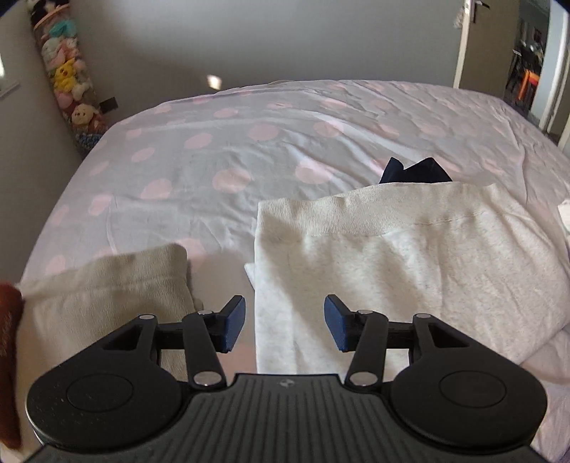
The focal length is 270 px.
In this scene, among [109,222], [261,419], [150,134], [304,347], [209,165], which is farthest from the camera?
[150,134]

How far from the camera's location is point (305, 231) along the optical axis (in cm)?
33.0

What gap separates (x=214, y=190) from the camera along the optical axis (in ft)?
1.423

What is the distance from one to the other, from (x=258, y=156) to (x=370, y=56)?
1390 millimetres

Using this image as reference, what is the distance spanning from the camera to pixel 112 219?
1.354 ft

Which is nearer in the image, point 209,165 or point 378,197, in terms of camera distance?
point 378,197

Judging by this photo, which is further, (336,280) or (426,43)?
(426,43)

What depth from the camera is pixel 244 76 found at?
1379 millimetres

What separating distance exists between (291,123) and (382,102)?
321 mm

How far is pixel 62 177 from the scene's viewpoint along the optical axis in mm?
1179

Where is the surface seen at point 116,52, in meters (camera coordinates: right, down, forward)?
(-1.022, -1.118, 1.060)

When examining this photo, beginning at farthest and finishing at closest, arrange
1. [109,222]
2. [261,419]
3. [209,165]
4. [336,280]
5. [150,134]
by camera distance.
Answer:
[150,134], [209,165], [109,222], [336,280], [261,419]

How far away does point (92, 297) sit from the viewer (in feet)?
0.774

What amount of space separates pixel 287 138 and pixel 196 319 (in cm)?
49.4

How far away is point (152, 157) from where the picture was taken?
1.746ft

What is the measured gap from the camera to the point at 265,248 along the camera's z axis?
311mm

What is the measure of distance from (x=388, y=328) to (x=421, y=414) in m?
0.046

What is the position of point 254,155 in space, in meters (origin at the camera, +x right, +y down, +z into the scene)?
(-0.059, -0.157, 0.491)

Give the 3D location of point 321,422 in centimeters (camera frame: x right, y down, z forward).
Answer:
(0.8, 3.9, 4.6)

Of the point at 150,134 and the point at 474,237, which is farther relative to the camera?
the point at 150,134

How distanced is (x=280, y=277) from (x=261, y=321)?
0.178 feet

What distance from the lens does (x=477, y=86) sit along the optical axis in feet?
4.204

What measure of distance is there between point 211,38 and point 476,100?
1385 mm
